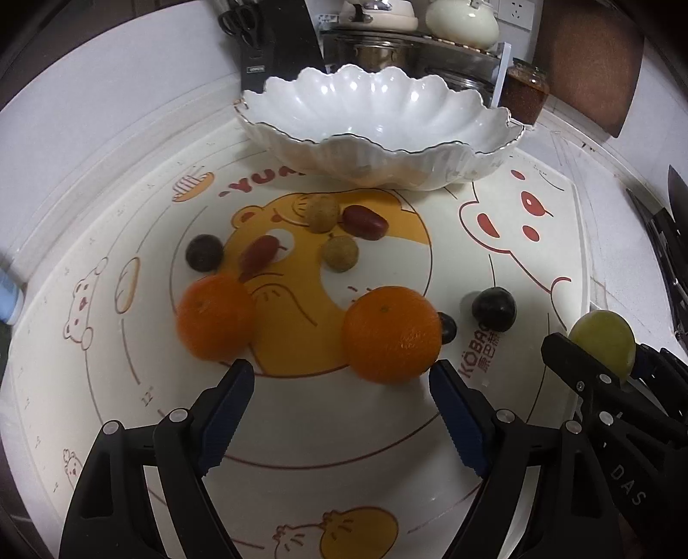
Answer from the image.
[request] So how much further back is the spot at pixel (x=141, y=357) than the smaller orange at (x=214, y=317), then?
[reply] 2.0 cm
[request] So how much further back is the white scalloped bowl at (x=379, y=151) than the spot at pixel (x=275, y=472), then?
A: 1.4 cm
B: 2.8 cm
C: 5.5 cm
[reply] B: 2.8 cm
[request] So how much further back is the spot at pixel (x=418, y=270) than the spot at pixel (x=417, y=331), then?
A: 3.5 cm
B: 2.1 cm
C: 5.8 cm
D: 1.3 cm
[reply] C: 5.8 cm
[request] How far does the camera sit from the spot at pixel (x=498, y=292)?
A: 13.6 cm
B: 25.9 cm
[reply] A: 13.6 cm
[request] Of the spot at pixel (x=344, y=142) and the spot at pixel (x=237, y=395), is the latter farther from the camera?
A: No
B: Yes
[reply] A: No
[request] What is the direct line distance between the spot at pixel (x=498, y=292) and the smaller orange at (x=214, y=317)?
A: 9.9 cm
B: 15.5 cm
C: 6.3 cm
D: 24.4 cm
[reply] B: 15.5 cm
